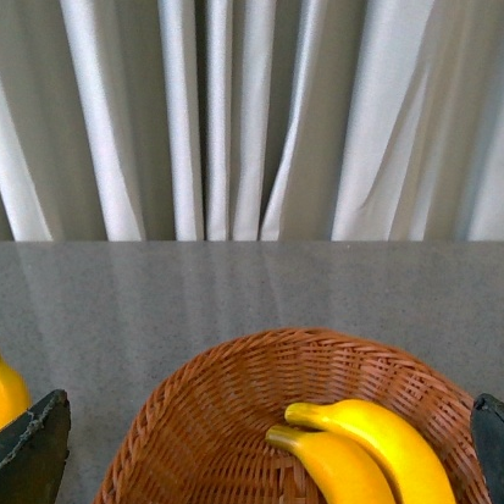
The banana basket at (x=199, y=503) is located 0.259 m from the end effector's fingertips.
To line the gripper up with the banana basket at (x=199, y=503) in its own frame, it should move 0.030 m to the left and 0.216 m down.
